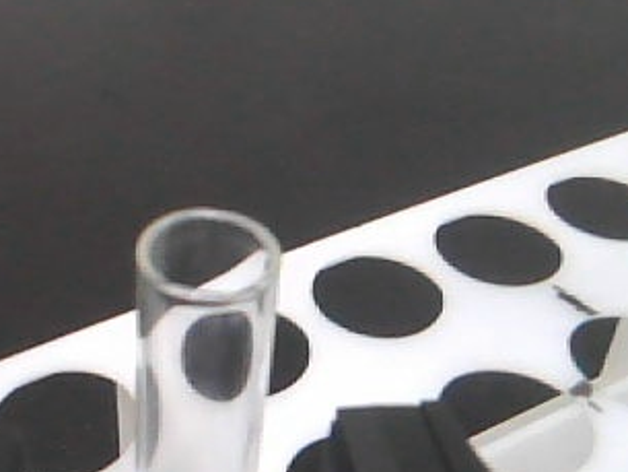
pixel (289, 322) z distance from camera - 177 mm
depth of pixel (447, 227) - 206 mm
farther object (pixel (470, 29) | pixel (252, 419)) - pixel (470, 29)
